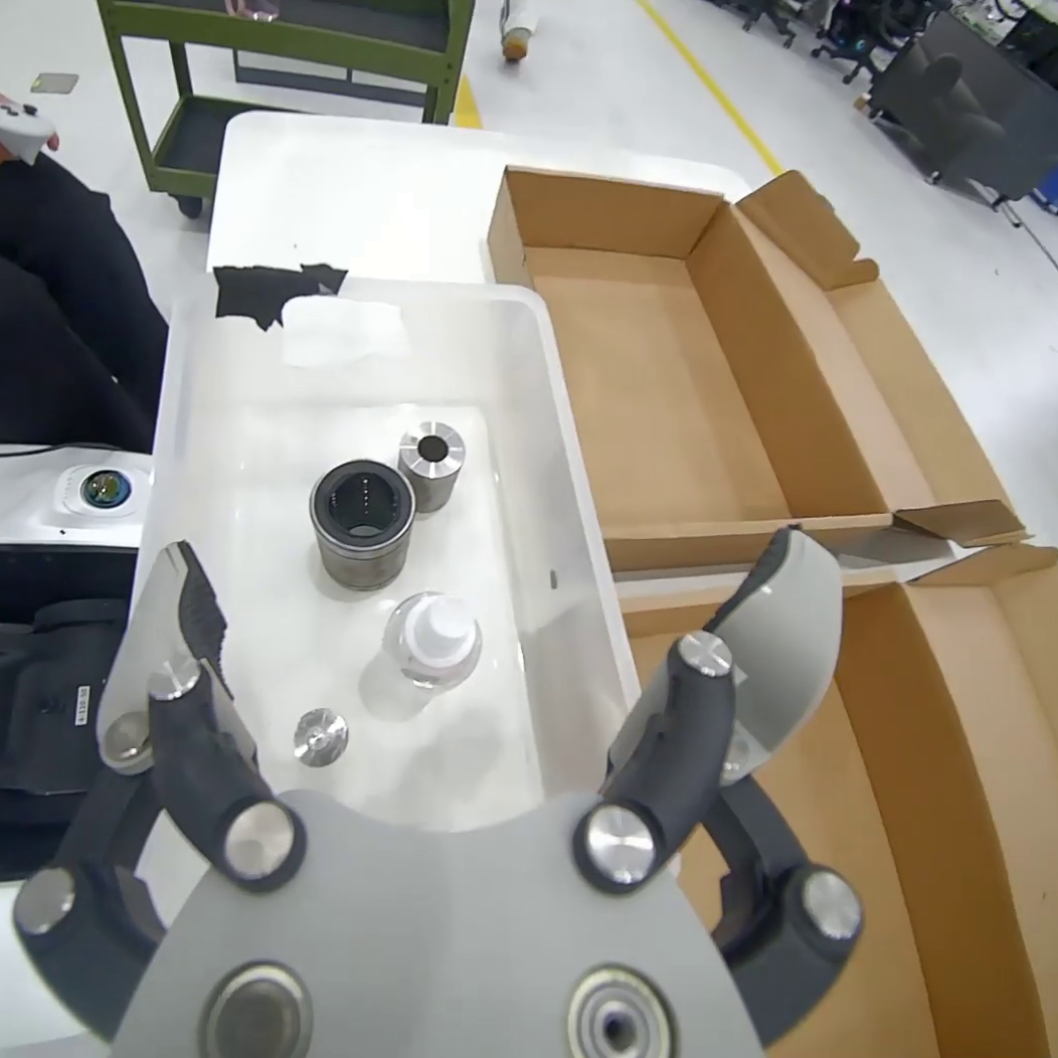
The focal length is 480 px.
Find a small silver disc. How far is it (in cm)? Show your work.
Pixel: (320, 735)
Opposite edges: (321, 708), (321, 766)
Size in the image = 766 - 708 = 58 px
Physical size: about 2.5 cm
Distance = focal length * physical size / size in the image = 480 * 2.5 / 58 = 20.7 cm
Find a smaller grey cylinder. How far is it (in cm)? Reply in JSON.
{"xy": [432, 465], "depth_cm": 27.5}
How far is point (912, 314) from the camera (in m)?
1.68
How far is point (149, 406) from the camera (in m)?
0.75
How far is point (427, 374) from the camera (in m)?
0.32
